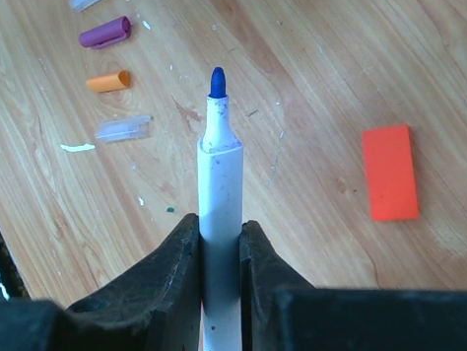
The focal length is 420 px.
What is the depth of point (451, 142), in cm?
22.6
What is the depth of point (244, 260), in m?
0.10
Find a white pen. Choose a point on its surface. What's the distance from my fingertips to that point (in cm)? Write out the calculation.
Where the fingertips would meet: pixel (222, 227), depth ~ 14.9 cm
White pen: pixel (218, 146), depth ~ 10.7 cm
Forward = object depth - fingertip depth = 10.7 - 14.9 = -4.2 cm
Right of the fingertips ~ 0.1 cm
Down from the fingertips ~ -2.5 cm
Total distance = sqrt(forward**2 + right**2 + down**2) = sqrt((-4.2)**2 + 0.1**2 + (-2.5)**2) = 4.9 cm
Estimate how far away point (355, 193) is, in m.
0.24
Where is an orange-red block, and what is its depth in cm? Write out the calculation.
Pixel: (386, 144)
Edge pixels: (384, 128), (395, 219)
Size in the image = sqrt((395 - 384)**2 + (219 - 128)**2) = 92 px
Physical size ~ 4.8 cm
Depth = focal length * physical size / size in the image = 420 * 4.8 / 92 = 21.9 cm
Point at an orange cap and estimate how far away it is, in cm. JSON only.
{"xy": [111, 82], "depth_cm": 30.2}
